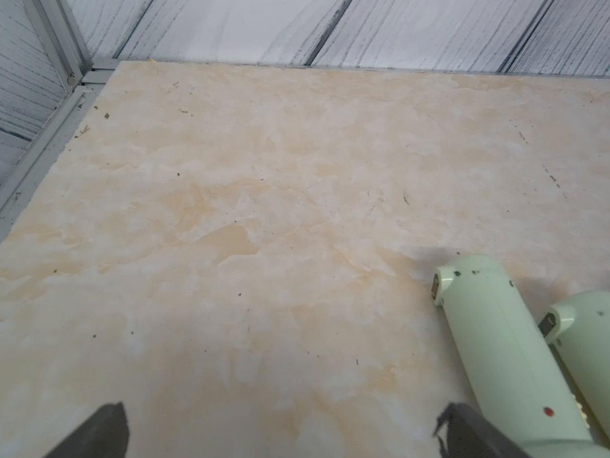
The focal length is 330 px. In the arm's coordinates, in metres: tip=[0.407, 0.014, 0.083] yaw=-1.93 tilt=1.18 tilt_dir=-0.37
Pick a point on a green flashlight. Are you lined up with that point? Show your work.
Green flashlight: pixel (506, 373)
Going straight down, the gripper lands at: (272, 456)
Offset right in the image: about 0.101 m
Offset up in the image: about 0.024 m
Image right, in the arm's axes = (cos(yaw), sin(yaw)) = (cos(-1.93), sin(-1.93)) = (-0.352, -0.936)
Image up, in the arm's axes = (-sin(yaw), cos(yaw)) = (0.936, -0.352)
Move = offset right * image right + offset up * image up = 0.101 * (-0.352, -0.936) + 0.024 * (0.936, -0.352) = (-0.013, -0.103) m
New position = tip + move = (0.407, 0.014) + (-0.013, -0.103) = (0.394, -0.089) m
Length of the move = sqrt((-0.013)^2 + (-0.103)^2) = 0.104 m
Lined up (within 0.02 m)? 0.104 >= 0.02, so no
